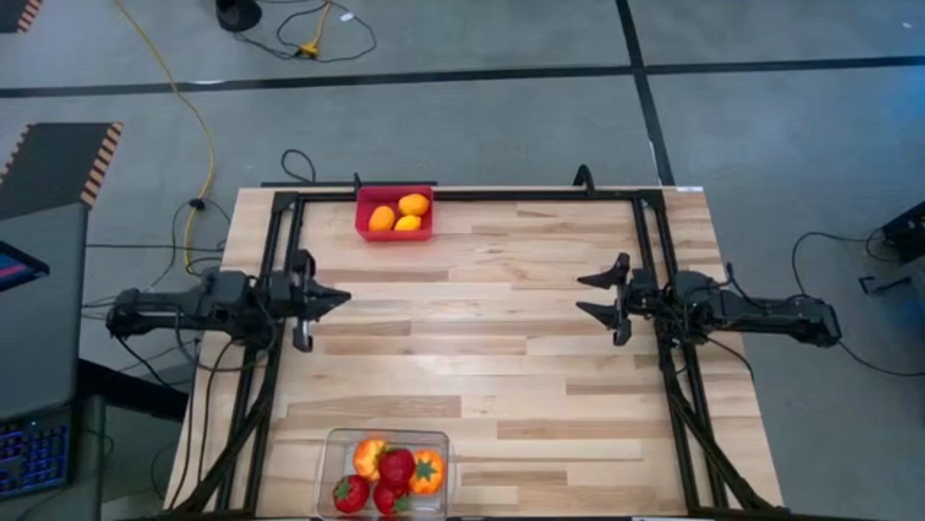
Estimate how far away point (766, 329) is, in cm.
90.9
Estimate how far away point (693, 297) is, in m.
0.78
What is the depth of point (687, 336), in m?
0.91
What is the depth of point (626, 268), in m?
0.91
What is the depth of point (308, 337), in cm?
84.5
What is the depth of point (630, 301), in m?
0.86
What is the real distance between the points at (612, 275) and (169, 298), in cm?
83.6
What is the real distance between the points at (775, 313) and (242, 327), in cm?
101.3
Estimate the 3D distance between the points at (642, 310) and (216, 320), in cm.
77.5
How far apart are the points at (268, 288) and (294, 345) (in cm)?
11.9
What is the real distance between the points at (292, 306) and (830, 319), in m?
1.02
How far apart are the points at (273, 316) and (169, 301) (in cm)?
20.1
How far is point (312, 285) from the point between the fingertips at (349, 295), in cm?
6.7
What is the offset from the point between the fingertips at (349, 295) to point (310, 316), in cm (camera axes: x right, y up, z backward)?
-6.2, -3.4, 3.2
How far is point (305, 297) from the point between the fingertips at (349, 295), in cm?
7.9
